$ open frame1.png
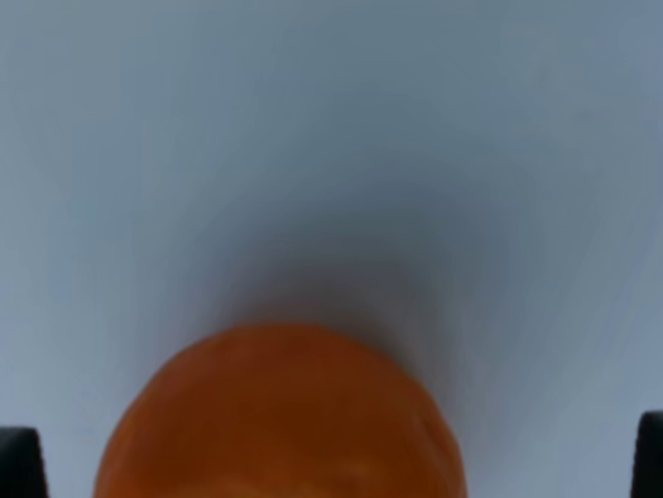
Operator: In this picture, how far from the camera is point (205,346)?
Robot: Around 15.3 cm
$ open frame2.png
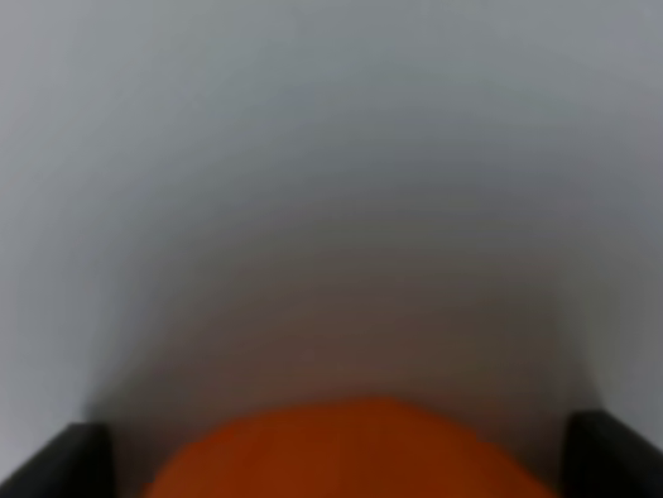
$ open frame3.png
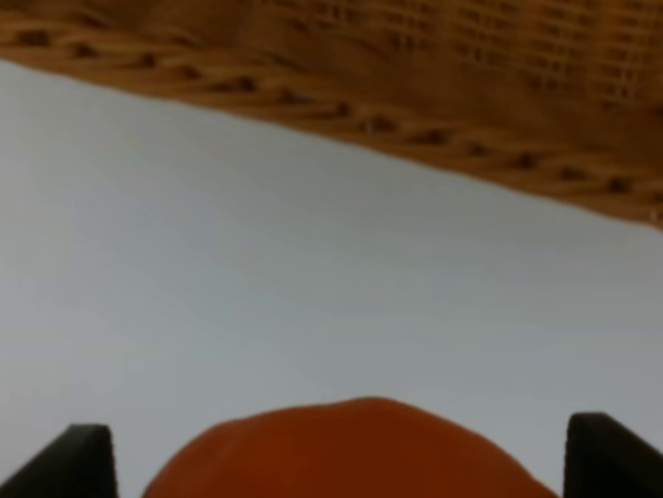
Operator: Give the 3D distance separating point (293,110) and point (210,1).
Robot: Around 6.2 cm
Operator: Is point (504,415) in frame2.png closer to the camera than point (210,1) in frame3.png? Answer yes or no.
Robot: Yes
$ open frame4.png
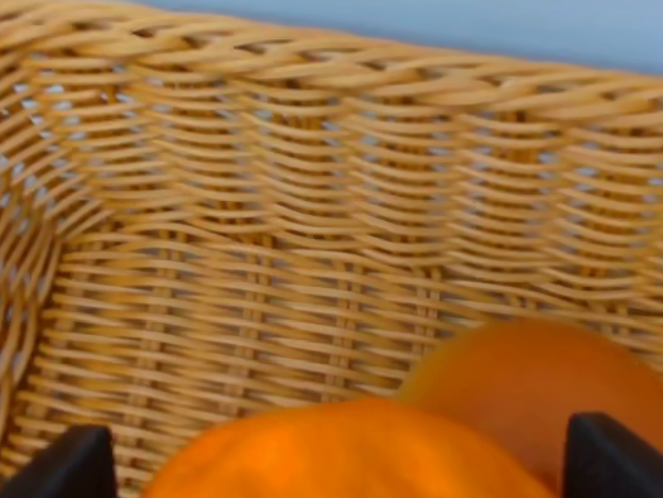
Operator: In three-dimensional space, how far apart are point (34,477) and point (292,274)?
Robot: Around 14.3 cm
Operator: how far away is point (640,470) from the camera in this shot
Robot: Around 11.1 cm
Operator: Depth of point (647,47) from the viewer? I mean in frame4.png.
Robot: Around 24.5 cm
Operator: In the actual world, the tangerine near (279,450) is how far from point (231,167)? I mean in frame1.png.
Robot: Around 6.5 cm
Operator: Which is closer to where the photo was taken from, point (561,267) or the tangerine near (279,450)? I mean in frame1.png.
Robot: The tangerine near (279,450)
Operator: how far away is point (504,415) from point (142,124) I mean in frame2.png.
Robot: Around 6.7 cm
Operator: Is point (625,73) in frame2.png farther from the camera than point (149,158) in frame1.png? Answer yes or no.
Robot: No
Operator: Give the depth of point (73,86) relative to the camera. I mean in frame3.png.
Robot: Around 25.4 cm
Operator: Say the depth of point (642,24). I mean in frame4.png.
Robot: Around 24.1 cm
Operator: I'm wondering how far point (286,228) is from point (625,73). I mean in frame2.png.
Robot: Around 4.8 cm
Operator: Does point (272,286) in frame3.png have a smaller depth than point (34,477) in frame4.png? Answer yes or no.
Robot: No
